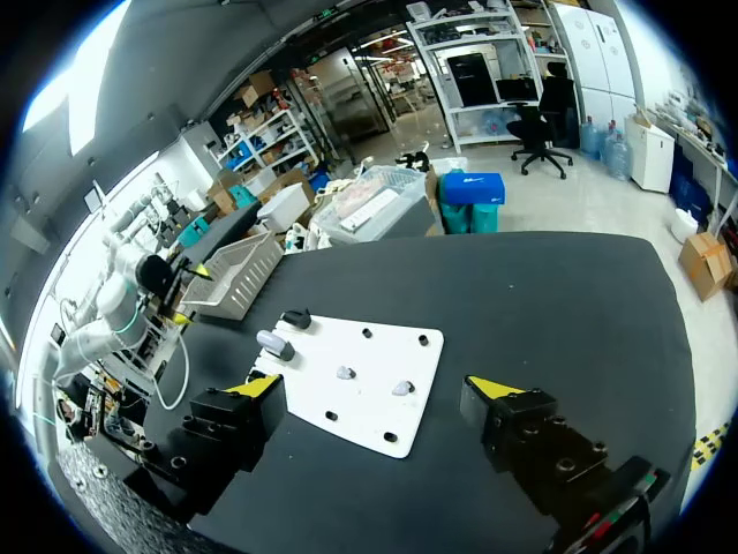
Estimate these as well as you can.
(1) Which sits further from the lens, the spot at (474, 285) or the spot at (281, 166)? Reply in plain English.
Solution: Farther: the spot at (281, 166)
(2) Which sits further from the lens, the spot at (509, 347) or the spot at (333, 287)? Reply in plain English.
Solution: Farther: the spot at (333, 287)
(3) Which sits further from the lens, the spot at (390, 197) or the spot at (377, 126)? Reply in plain English.
Solution: Farther: the spot at (377, 126)
(4) Quick sanity check: the spot at (397, 81) more than 250in out from the camera?
Solution: No.
